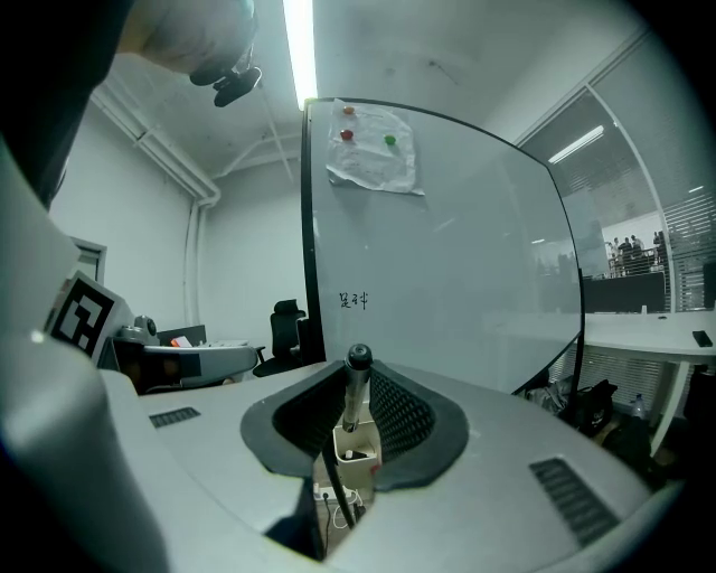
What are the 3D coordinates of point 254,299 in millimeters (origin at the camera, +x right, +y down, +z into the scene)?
(-1366, 216, 2019)

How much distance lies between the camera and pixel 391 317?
0.296 m

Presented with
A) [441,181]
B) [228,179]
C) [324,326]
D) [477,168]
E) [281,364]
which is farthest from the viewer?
[228,179]

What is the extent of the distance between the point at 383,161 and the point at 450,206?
7.11 inches

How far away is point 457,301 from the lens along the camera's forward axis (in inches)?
12.66

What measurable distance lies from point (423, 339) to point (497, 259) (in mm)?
286

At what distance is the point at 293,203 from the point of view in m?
2.186

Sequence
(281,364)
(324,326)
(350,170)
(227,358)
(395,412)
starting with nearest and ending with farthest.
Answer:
(395,412)
(227,358)
(324,326)
(350,170)
(281,364)

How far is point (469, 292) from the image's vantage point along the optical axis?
0.329 m

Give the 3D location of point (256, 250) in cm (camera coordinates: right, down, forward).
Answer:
(-137.5, -44.5, 207.0)

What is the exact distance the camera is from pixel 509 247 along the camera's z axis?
1.202ft

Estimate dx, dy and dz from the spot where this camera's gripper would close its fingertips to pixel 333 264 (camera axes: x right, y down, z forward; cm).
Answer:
(-3.5, -8.4, 18.0)

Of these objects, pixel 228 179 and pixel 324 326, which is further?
pixel 228 179

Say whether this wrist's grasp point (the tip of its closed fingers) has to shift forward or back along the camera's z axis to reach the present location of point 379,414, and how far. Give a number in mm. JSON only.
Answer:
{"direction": "back", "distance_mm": 20}

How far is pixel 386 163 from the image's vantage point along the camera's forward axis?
0.321 m

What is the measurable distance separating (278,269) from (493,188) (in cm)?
224.8

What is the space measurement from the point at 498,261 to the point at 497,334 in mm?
181

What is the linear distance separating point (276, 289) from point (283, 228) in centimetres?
82.5

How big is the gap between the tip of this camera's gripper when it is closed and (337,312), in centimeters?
17.7

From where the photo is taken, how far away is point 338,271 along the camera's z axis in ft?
0.943

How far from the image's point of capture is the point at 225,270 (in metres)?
1.985

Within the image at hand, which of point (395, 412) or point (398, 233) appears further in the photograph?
point (398, 233)

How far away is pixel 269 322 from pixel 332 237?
2146 millimetres

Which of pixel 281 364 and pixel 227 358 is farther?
pixel 281 364

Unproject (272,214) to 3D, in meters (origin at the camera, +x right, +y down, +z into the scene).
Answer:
(-1.208, -0.967, 2.137)

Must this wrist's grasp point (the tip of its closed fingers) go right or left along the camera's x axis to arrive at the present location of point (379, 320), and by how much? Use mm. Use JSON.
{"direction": "right", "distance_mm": 45}

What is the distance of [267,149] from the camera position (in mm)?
1980
